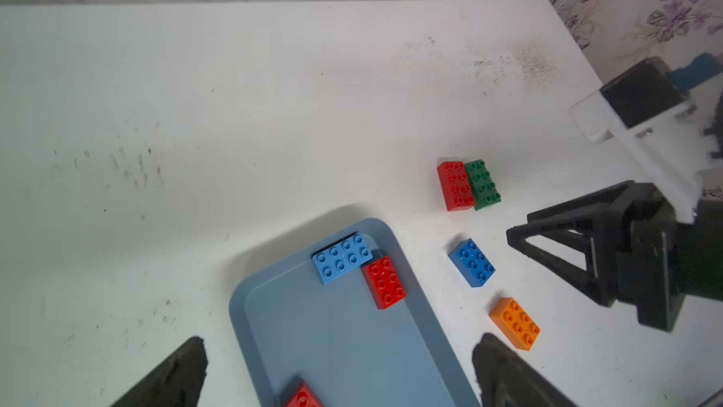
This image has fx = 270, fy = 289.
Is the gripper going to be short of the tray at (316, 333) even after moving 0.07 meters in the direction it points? yes
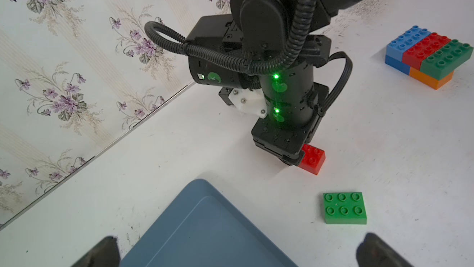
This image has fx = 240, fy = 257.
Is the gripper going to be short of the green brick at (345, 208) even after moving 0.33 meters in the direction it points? no
